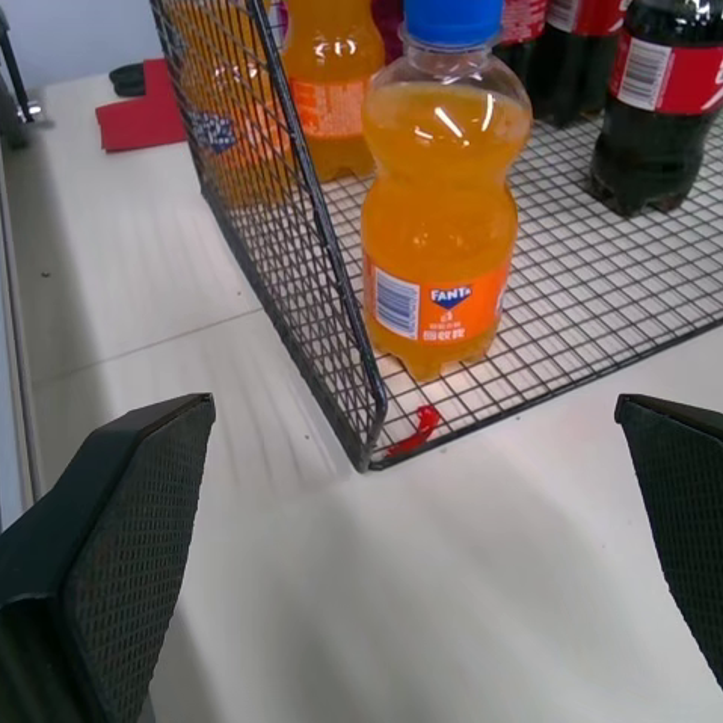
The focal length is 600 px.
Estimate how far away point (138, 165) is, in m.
0.435
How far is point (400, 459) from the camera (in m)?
0.259
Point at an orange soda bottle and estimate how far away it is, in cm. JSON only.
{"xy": [446, 110], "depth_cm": 19.7}
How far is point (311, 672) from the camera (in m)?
0.201
